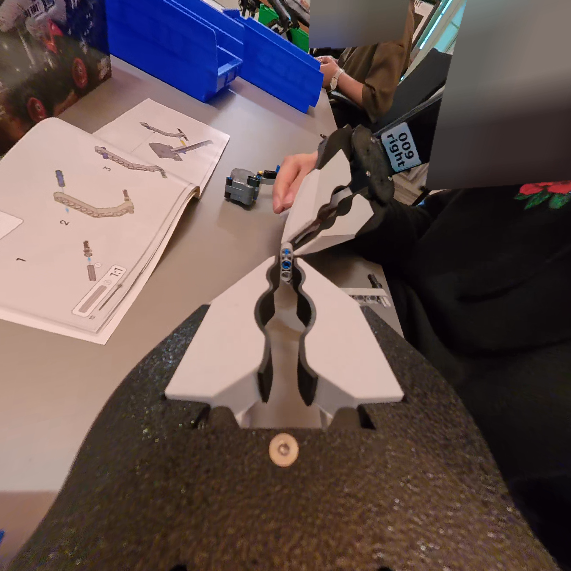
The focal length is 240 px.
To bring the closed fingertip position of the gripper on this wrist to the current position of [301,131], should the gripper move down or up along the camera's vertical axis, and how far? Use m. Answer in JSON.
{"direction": "up", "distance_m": 0.362}

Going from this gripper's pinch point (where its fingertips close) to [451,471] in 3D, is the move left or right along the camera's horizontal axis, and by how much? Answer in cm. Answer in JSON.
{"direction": "right", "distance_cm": 3.5}

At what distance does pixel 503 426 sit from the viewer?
0.194 m

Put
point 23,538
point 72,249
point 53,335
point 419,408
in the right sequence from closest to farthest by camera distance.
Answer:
point 419,408
point 23,538
point 53,335
point 72,249

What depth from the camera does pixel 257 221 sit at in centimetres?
30.0

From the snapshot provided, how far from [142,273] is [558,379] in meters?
0.329

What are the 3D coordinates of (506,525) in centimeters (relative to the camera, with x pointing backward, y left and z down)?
(-4.3, -4.0, 4.3)

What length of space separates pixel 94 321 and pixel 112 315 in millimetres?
11

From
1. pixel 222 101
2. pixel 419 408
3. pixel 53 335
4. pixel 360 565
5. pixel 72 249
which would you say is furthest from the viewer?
pixel 222 101

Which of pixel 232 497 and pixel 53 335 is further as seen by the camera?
pixel 53 335

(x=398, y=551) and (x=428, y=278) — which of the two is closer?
(x=398, y=551)

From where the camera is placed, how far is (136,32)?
14.90 inches

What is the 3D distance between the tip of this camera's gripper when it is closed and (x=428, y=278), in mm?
228

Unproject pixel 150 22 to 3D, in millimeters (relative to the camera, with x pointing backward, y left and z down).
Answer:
(-365, 206, -402)

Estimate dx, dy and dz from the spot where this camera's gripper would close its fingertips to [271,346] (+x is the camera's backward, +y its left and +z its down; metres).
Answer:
(-0.054, 0.012, 0.067)

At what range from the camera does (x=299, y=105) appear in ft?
2.284

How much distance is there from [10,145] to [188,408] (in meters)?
0.307

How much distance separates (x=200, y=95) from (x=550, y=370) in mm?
597

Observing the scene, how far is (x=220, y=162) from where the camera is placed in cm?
34.7

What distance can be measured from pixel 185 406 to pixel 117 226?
0.196 metres

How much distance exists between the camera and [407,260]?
0.338m

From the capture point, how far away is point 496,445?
19.5 centimetres

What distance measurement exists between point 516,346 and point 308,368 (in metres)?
0.236

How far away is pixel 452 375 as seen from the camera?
0.237 meters

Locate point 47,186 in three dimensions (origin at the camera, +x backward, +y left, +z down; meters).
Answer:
(-0.190, 0.189, -0.079)

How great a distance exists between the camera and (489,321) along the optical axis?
0.748 ft

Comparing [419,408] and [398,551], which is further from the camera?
[419,408]
